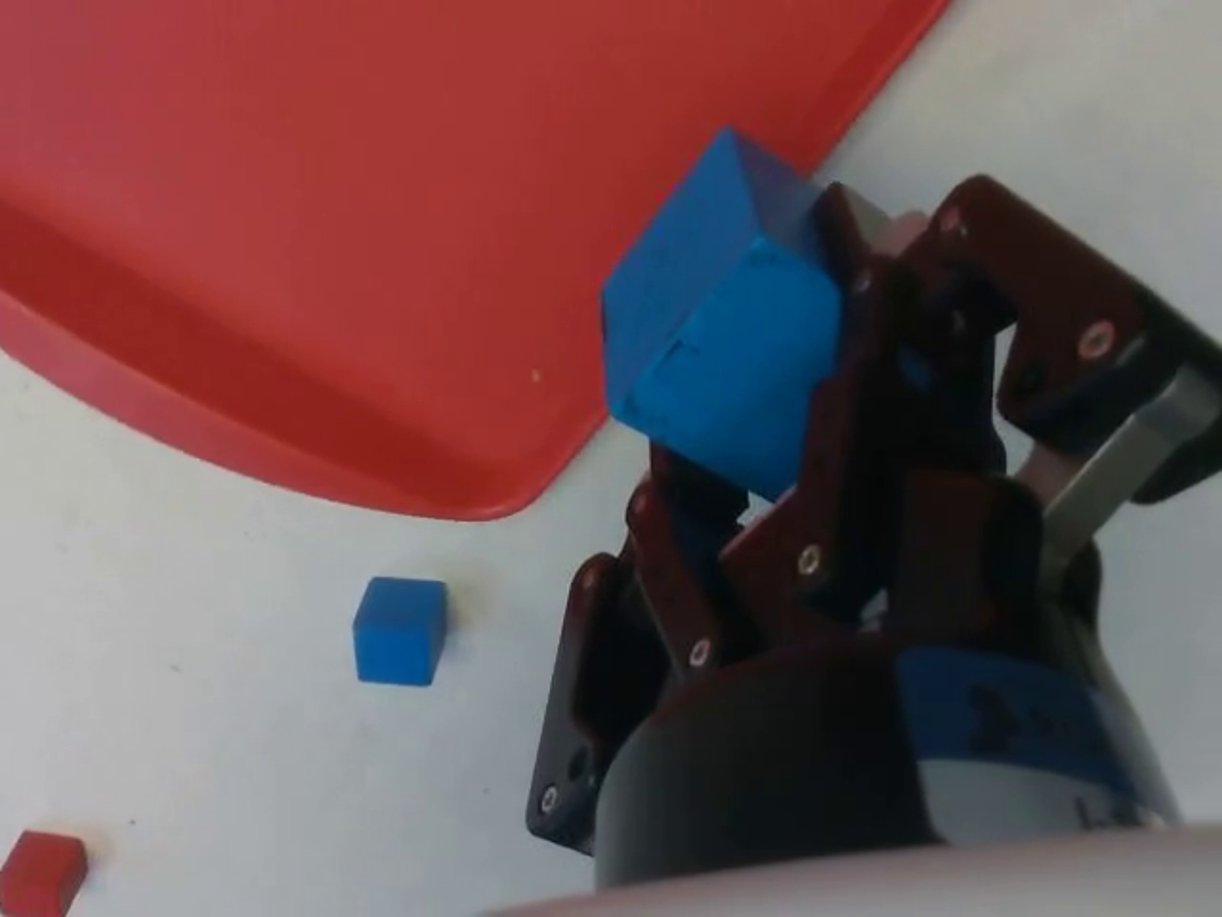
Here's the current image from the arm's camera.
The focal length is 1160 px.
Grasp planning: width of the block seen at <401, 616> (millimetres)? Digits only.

35

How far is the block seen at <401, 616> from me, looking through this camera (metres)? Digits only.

0.427

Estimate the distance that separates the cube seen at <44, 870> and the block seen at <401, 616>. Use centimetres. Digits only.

25.4

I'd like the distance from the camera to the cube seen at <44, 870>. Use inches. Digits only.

21.3

